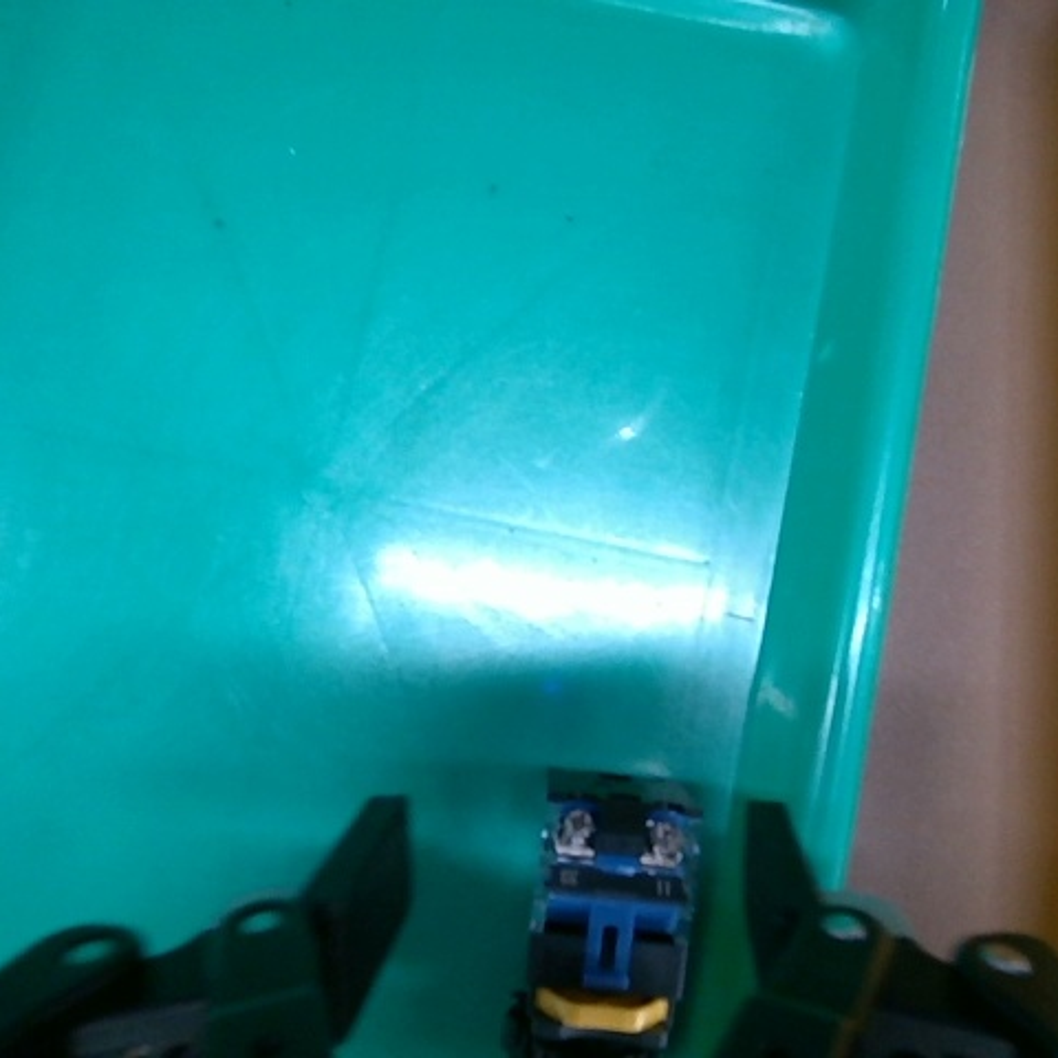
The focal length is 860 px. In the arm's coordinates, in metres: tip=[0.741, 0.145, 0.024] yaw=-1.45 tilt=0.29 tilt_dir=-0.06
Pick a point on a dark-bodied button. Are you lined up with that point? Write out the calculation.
Dark-bodied button: pixel (613, 926)
Where the gripper would land: (582, 842)
Offset right in the picture ≈ 0.006 m
Offset up in the picture ≈ -0.014 m
Picture right, in the arm's axes = (cos(yaw), sin(yaw)) = (cos(-1.45), sin(-1.45)) = (0.121, -0.993)
Picture up, in the arm's axes = (-sin(yaw), cos(yaw)) = (0.993, 0.121)
Move = offset right × picture right + offset up × picture up = 0.006 × (0.121, -0.993) + (-0.014) × (0.993, 0.121) = (-0.013, -0.008) m
New position = tip + move = (0.741, 0.145) + (-0.013, -0.008) = (0.728, 0.137) m
Length of the move = √((-0.013)² + (-0.008)²) = 0.015 m
Lined up (within 0.02 m)? 0.015 < 0.02, so yes
